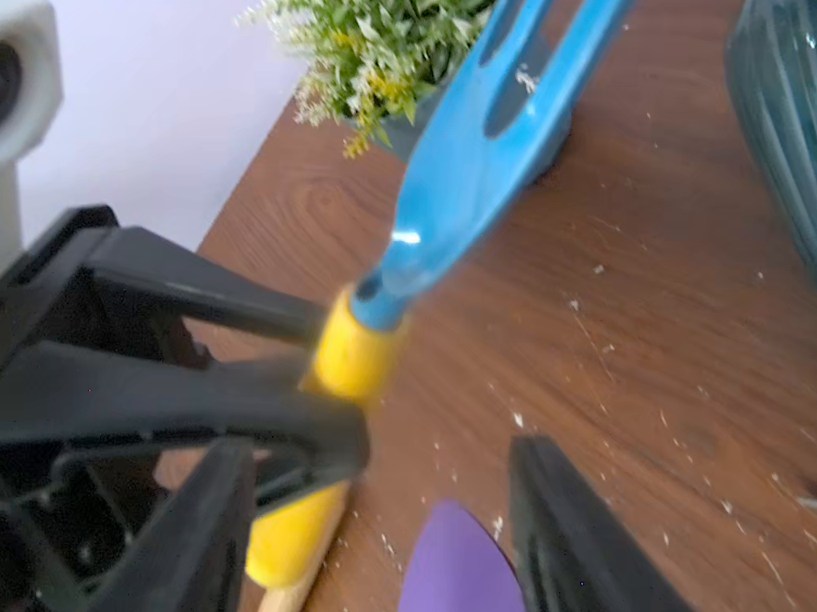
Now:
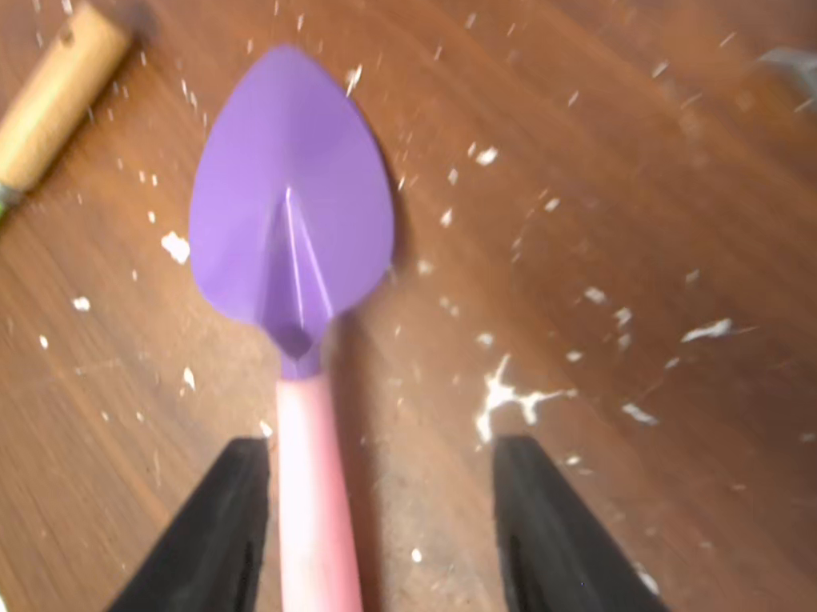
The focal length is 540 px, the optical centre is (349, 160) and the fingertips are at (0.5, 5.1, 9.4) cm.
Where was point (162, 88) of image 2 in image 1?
[369, 540]
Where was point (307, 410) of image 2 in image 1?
out of view
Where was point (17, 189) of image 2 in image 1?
out of view
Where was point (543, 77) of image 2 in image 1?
[637, 520]
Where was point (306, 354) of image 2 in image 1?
out of view
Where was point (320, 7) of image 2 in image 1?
[466, 463]
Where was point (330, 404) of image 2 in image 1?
out of view
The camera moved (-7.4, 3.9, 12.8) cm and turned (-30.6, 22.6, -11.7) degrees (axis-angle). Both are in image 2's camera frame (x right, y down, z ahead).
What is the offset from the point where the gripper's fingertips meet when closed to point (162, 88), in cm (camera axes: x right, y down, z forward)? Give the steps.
In image 1: (369, 540)
Lens distortion: small, but non-square pixels can throw off triangulation
Depth by eye ≈ 24.2 cm
Right of the camera ≈ -8.5 cm
Down from the camera ≈ -3.0 cm
From the fingertips = (right, down, depth) - fingertips = (-8.5, -3.0, 24.2) - (0.5, 5.1, 9.4) = (-9.0, -8.1, 14.8) cm
Would closing now pinch that exact spot? no
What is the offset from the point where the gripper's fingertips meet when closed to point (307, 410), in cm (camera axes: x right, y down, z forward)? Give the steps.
In image 1: out of view, so can't triangulate
Depth by eye ≈ 17.4 cm
Right of the camera ≈ -1.4 cm
Down from the camera ≈ 7.6 cm
From the fingertips = (right, down, depth) - fingertips = (-1.4, 7.6, 17.4) - (0.5, 5.1, 9.4) = (-1.9, 2.5, 8.0) cm
Would closing now pinch that exact spot? no
